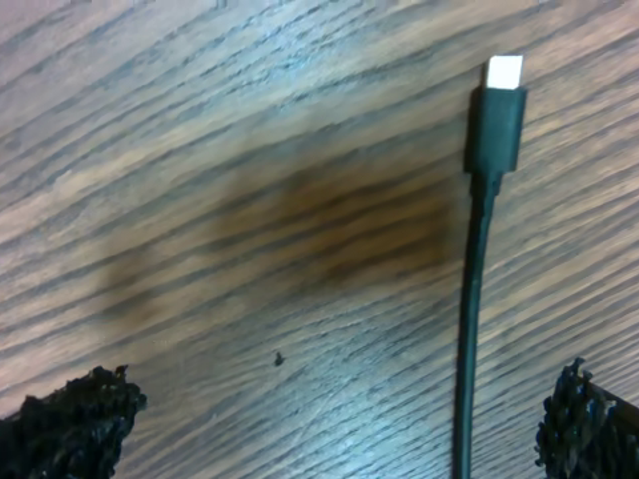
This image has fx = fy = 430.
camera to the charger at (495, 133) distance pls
About 103 millimeters

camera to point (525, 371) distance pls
About 125 millimeters

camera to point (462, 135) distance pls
About 111 millimeters

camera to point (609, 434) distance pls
About 73 millimeters

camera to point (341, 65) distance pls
About 108 millimeters

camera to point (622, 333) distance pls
About 122 millimeters

